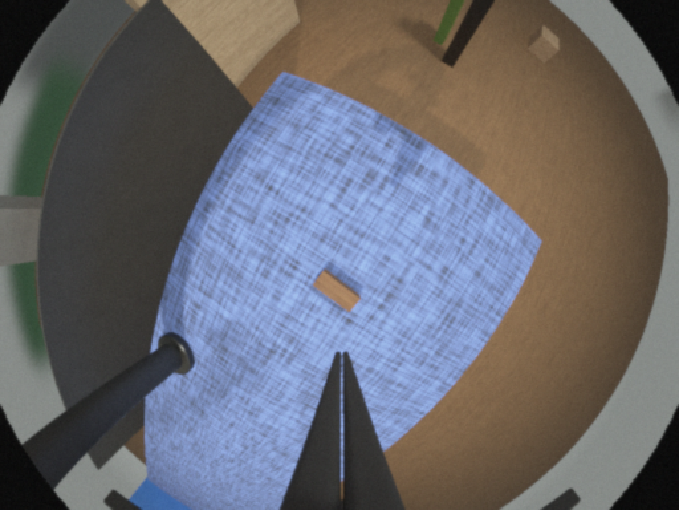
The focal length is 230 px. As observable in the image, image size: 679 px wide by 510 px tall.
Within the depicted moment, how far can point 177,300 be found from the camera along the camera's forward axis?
346 mm

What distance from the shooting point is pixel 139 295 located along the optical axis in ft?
1.807

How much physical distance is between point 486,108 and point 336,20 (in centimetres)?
111.7

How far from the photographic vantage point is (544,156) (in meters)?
0.976

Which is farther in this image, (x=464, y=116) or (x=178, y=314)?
(x=464, y=116)

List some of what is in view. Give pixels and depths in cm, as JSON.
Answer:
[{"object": "block", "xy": [337, 290], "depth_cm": 30.6}]

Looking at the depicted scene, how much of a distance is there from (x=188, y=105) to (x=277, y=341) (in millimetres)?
556

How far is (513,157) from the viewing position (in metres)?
0.997

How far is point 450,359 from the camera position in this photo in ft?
1.089

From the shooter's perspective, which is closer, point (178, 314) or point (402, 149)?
point (402, 149)

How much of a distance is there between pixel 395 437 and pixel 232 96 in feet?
3.025

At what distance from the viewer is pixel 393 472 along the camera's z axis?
1.241m

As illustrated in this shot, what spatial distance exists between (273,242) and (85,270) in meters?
0.503

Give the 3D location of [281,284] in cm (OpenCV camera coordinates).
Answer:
(-8.5, 4.4, 33.2)

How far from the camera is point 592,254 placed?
3.303 feet

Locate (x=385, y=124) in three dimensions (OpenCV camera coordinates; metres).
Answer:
(0.069, -0.196, 0.303)

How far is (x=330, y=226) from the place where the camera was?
1.053 ft

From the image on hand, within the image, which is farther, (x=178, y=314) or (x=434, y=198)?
(x=178, y=314)
